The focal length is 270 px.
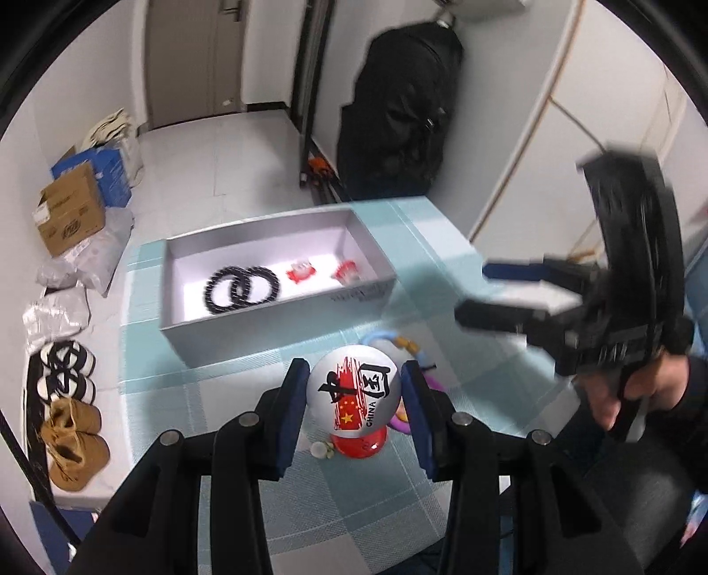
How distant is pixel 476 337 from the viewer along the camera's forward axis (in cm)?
26.2

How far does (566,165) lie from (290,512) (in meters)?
0.582

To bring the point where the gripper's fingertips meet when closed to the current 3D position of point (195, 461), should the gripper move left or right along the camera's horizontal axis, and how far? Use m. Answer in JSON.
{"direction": "left", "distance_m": 0.047}

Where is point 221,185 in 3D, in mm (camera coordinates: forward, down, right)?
(1049, -529, -599)

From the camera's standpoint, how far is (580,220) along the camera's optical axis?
332mm

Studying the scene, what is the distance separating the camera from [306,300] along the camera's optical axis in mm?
186

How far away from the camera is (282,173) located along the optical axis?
1.167 meters

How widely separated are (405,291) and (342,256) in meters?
0.078

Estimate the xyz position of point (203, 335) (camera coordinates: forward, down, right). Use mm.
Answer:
(166, 23, -103)

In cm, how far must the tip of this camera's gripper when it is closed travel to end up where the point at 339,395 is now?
2.2

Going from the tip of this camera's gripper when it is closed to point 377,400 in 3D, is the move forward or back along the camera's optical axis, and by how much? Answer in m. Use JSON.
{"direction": "back", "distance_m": 0.020}

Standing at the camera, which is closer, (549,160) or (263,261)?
(263,261)

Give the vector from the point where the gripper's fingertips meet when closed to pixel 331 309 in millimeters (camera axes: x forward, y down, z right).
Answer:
(77, -29, -16)

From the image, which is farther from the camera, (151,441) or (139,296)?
(139,296)

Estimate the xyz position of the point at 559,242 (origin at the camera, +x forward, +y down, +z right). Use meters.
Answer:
(0.388, -0.110, 0.378)

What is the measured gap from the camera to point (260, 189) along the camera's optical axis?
106.1 centimetres

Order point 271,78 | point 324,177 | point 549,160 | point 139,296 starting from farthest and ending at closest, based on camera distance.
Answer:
point 271,78 > point 324,177 > point 549,160 > point 139,296

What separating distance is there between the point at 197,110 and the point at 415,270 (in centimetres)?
241.4

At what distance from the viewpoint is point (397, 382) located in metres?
0.115

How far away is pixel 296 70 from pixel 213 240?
209.2cm

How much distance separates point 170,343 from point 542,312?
0.739ft

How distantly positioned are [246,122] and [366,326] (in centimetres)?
206.6

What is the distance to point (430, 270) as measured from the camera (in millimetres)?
312

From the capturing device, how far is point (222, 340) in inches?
7.09

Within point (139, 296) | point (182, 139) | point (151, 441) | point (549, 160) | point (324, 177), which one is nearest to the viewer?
point (151, 441)

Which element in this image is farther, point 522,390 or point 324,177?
point 324,177

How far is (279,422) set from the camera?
76mm
